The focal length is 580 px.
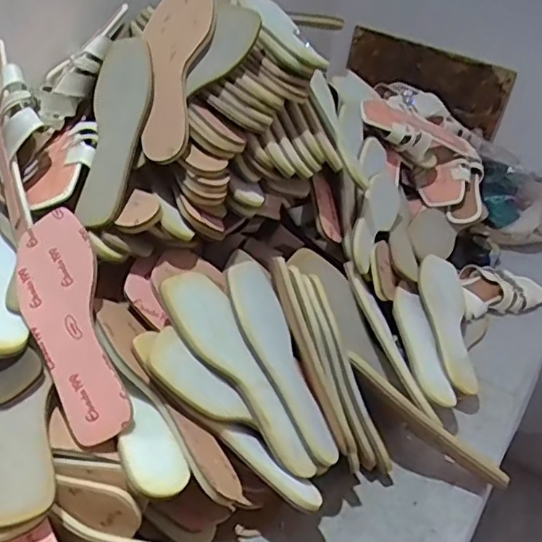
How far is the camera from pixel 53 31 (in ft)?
2.295

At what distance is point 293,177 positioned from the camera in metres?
0.693

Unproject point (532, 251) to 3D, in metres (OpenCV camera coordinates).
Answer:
(0.470, -0.034, 1.041)

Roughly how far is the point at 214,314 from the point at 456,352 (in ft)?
1.228

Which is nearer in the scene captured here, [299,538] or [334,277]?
[299,538]

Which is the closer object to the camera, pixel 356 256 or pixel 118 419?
pixel 118 419

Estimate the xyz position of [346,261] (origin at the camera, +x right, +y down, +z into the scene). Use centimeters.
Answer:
(10.1, -1.3, 77.2)

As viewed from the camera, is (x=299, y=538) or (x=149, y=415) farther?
(x=299, y=538)

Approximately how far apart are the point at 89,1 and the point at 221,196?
1.059ft

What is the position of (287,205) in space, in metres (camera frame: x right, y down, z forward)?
(0.022, -0.090, 0.796)

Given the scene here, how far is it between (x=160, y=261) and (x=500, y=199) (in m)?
0.627

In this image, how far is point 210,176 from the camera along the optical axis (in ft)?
2.023

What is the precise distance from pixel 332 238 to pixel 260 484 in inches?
13.24

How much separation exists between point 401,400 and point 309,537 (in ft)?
0.577

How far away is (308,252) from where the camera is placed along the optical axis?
74.3cm

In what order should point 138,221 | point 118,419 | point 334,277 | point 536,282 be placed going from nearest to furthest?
point 118,419, point 138,221, point 334,277, point 536,282

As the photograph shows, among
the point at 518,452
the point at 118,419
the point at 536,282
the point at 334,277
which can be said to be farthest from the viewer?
the point at 518,452

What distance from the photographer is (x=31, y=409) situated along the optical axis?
506mm

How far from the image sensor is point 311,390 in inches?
25.08

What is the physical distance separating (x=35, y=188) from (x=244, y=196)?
0.230 m

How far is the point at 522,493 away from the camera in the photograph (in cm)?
150.3

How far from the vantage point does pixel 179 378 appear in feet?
1.867

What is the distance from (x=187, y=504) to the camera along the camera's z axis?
58.4 centimetres
